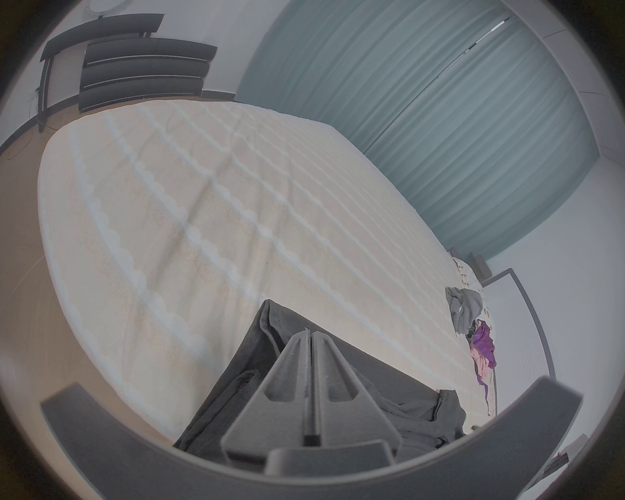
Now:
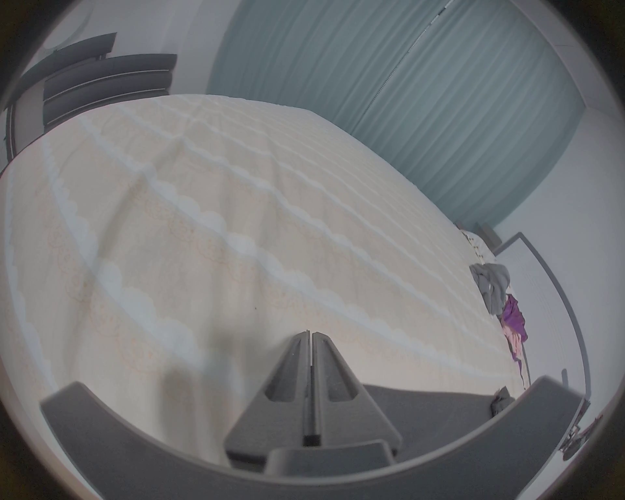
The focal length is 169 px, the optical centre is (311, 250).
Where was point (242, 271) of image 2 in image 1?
[264, 245]
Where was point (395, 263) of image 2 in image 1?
[361, 264]
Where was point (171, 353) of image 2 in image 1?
[223, 274]
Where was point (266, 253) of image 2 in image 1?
[277, 238]
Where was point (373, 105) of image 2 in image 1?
[389, 128]
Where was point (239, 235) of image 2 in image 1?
[264, 226]
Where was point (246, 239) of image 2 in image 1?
[267, 229]
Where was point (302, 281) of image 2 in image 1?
[294, 258]
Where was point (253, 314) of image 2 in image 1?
[266, 266]
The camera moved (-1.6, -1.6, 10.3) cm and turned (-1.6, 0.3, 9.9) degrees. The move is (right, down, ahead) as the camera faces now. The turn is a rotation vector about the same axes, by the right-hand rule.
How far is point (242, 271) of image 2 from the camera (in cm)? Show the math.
Same point in image 1: (264, 245)
Lens distortion: small
Corrected for the turn = (264, 245) rotated by (1.6, -0.3, -9.9) degrees = (262, 249)
Parallax in y = 249 - 271 = -22 px
Pixels from centre = 249 - 250 = -1 px
Depth = (focal length * move down - pixels from centre * move ahead) / parallax = (169 * (-1.6) - (-1) * 10.3) / (-22) = (-270.4 - (-10.3)) / (-22) = -260.1 / (-22) = 11.8 cm
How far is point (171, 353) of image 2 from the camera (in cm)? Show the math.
Same point in image 1: (223, 274)
Lens distortion: too large to triangulate
Estimated depth: about 6.2 cm
